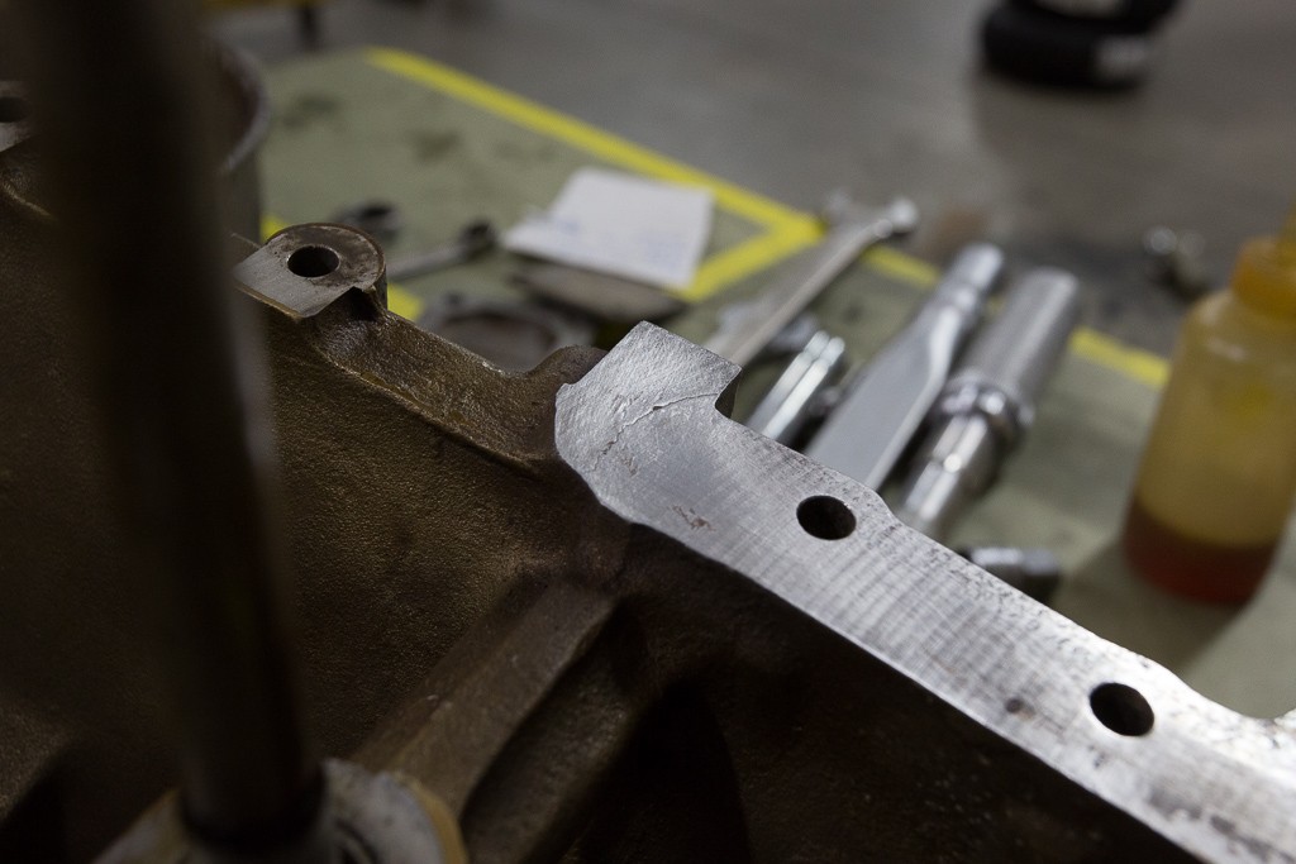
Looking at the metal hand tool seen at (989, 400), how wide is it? roughly 4.7cm
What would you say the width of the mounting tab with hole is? roughly 3.3cm
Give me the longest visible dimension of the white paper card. roughly 12.6cm
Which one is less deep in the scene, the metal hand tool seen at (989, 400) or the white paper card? the metal hand tool
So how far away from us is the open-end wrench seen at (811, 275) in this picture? roughly 101.5cm
